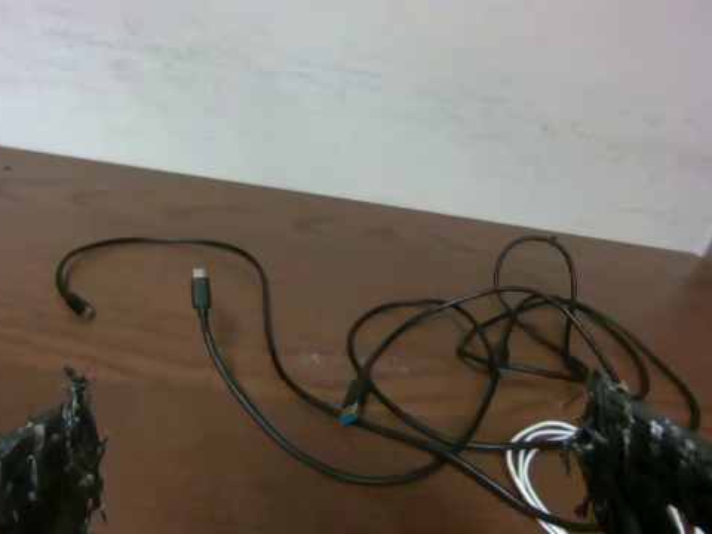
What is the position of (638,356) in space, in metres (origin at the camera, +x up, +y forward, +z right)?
(-0.081, 0.445, 0.253)

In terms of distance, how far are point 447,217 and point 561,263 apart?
14.6 centimetres

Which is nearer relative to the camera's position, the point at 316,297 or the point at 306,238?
the point at 316,297

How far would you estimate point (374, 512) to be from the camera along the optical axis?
0.849 feet

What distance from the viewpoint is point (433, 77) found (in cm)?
54.9

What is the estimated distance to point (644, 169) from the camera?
2.042 ft

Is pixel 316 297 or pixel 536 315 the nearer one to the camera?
pixel 316 297

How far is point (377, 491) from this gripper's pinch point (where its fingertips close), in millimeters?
198

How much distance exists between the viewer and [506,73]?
21.71 inches

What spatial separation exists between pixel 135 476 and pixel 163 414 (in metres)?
0.043

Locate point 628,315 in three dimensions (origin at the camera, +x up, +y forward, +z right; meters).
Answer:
(-0.049, 0.507, 0.278)

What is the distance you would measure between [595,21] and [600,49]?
0.031 m

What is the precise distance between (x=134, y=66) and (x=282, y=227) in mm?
248

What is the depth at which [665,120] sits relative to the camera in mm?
591

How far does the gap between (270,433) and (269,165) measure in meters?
0.382

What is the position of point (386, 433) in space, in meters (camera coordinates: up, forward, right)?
(-0.105, 0.304, 0.019)

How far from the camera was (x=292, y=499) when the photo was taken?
0.255m

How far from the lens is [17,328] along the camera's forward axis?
31.8 cm

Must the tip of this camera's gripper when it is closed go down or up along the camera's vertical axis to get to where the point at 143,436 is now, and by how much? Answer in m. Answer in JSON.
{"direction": "down", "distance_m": 0.063}

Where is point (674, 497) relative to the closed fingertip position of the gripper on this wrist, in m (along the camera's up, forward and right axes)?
(0.003, -0.026, 0.049)

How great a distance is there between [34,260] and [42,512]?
37.7 centimetres

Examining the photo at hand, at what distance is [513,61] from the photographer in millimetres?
545

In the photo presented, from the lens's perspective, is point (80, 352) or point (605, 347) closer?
point (80, 352)

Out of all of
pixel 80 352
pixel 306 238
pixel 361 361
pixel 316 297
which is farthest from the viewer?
pixel 306 238

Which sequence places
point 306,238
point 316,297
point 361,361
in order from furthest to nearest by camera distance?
point 306,238 > point 316,297 > point 361,361

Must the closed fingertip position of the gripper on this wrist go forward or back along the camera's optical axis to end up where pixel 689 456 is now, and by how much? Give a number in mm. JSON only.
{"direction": "back", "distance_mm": 25}

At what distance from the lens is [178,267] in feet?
1.365
